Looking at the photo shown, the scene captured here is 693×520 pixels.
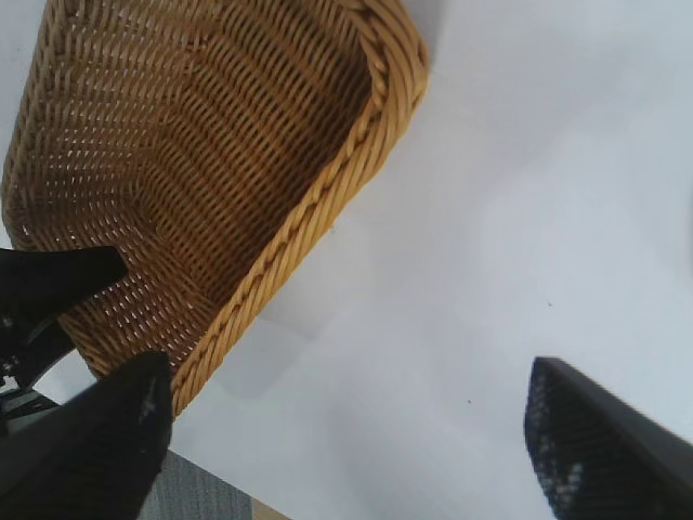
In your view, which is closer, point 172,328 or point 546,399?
point 546,399

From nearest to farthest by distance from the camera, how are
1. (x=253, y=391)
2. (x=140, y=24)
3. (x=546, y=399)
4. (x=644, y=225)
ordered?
(x=546, y=399) → (x=644, y=225) → (x=140, y=24) → (x=253, y=391)

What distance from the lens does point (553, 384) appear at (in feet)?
0.36

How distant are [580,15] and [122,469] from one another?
225mm

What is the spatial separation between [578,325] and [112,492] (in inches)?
8.30

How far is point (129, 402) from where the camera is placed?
99 mm

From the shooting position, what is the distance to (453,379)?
11.33 inches

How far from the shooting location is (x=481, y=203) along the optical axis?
26.0 cm

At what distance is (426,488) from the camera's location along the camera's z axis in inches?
12.26

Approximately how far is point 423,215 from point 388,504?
175 millimetres

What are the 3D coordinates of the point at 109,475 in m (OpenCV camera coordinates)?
(-0.040, 0.038, 0.093)

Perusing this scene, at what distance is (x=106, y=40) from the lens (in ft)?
0.94

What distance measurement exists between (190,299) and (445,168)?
191mm

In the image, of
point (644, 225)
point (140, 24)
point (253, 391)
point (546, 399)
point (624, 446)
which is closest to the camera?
point (624, 446)

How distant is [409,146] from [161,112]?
164 mm

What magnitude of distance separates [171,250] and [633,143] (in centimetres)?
28.0

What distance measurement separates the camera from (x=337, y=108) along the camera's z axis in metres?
0.29

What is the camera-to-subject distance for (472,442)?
290 millimetres

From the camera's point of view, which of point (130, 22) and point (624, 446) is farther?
point (130, 22)

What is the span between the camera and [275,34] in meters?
0.30

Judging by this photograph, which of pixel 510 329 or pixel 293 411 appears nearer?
pixel 510 329

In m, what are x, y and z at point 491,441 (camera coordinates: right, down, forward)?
(0.072, 0.098, 0.285)

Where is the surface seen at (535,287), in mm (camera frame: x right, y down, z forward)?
(85, 18, 256)
